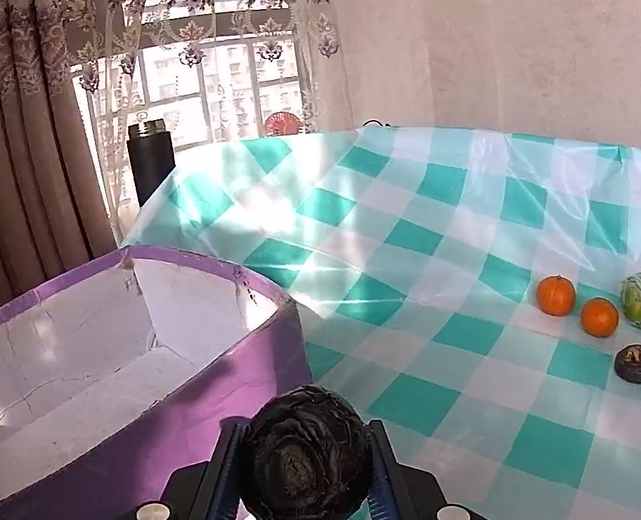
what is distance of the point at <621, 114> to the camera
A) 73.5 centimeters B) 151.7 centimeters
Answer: A)
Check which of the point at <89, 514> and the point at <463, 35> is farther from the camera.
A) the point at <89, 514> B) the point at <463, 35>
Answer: B)
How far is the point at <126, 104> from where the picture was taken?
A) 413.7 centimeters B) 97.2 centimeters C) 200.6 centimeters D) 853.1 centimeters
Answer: B)
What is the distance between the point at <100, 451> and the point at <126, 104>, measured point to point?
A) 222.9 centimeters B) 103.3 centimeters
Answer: B)
